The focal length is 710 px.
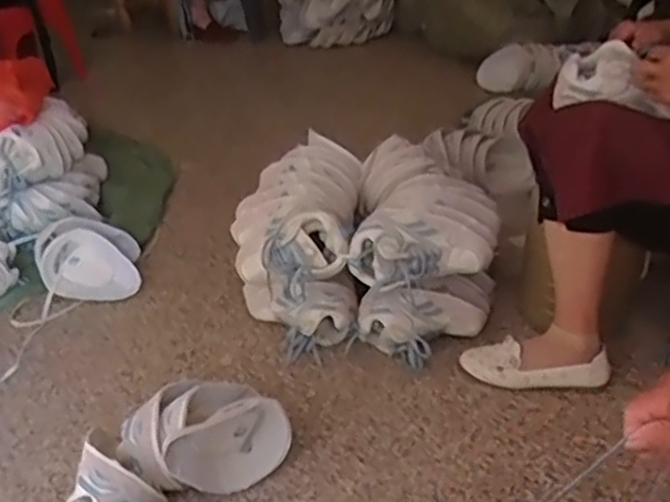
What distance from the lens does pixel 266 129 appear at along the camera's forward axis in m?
2.029

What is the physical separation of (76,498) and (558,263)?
2.585 ft

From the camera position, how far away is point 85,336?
1.362 meters

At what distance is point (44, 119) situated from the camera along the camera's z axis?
1.553 metres

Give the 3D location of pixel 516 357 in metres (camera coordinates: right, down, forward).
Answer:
(0.304, 0.178, 1.198)

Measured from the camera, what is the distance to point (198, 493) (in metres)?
1.044

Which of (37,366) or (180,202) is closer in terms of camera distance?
(37,366)

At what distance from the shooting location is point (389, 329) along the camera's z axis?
4.070 ft

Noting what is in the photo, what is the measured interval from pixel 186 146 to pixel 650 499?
1.600 m

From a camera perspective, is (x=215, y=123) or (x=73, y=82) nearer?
(x=215, y=123)

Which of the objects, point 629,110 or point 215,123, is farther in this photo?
point 215,123

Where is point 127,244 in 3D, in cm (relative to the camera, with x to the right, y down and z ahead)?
(-45.0, -1.3, 151.5)

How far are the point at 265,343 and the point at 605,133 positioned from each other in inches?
26.78

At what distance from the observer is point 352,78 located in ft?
6.672

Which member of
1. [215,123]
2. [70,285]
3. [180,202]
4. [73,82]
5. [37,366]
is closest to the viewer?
[37,366]

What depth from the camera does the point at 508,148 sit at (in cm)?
167.8

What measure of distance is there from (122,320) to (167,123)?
1.109 metres

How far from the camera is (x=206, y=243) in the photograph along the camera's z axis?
1610 millimetres

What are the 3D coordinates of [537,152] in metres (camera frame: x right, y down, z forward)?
(0.306, -0.149, 1.107)

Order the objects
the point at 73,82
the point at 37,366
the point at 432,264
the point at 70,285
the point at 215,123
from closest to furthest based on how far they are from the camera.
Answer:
the point at 432,264
the point at 37,366
the point at 70,285
the point at 215,123
the point at 73,82

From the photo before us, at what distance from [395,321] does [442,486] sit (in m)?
0.294

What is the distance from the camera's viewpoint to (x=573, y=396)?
1.183m

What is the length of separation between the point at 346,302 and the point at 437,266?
176 millimetres
